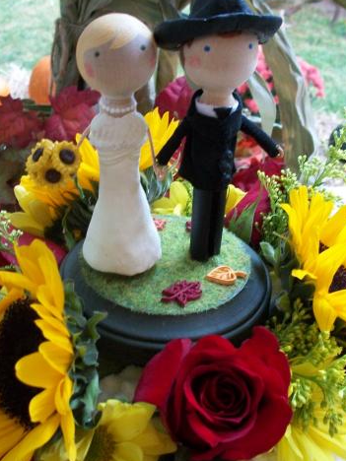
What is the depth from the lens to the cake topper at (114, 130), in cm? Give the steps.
Edges: (115, 12), (120, 275)
True size across the line of sight ≈ 12.6 cm
Size in the image = sqrt((120 - 115)^2 + (275 - 12)^2) = 263 px
Focal length ≈ 640 px
Depth = focal length * true size / size in the image = 640 * 12.6 / 263 = 30.7 cm
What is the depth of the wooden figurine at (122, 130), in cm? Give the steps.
Edges: (115, 13), (122, 274)
True size across the line of sight ≈ 12.5 cm
Size in the image = sqrt((122 - 115)^2 + (274 - 13)^2) = 261 px
Depth = focal length * true size / size in the image = 640 * 12.5 / 261 = 30.7 cm
